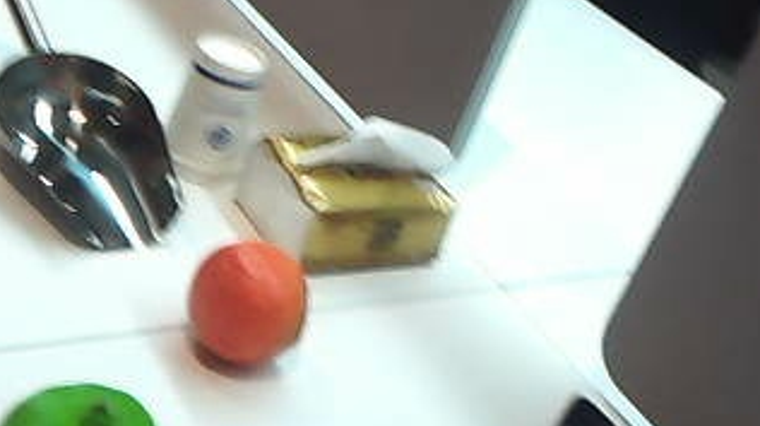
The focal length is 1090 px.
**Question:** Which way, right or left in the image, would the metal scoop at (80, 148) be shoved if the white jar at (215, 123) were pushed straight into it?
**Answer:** Left.

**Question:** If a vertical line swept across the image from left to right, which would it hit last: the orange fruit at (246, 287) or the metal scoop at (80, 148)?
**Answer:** The orange fruit.

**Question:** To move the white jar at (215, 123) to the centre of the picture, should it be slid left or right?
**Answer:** Right.

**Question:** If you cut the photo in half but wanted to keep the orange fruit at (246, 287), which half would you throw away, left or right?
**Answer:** Right.

